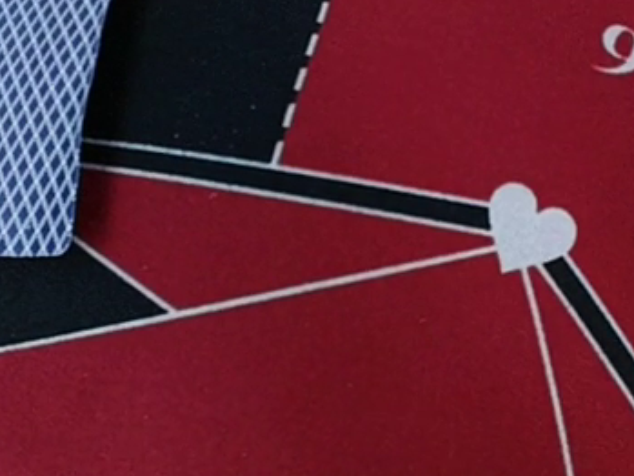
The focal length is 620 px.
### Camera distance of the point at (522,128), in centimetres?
~10.7 centimetres.

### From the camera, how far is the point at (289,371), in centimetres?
~10.1 centimetres.

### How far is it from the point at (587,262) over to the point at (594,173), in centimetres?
~1.7 centimetres.

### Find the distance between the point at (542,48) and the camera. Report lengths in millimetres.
~110 millimetres.

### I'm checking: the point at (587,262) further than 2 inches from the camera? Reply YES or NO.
YES.

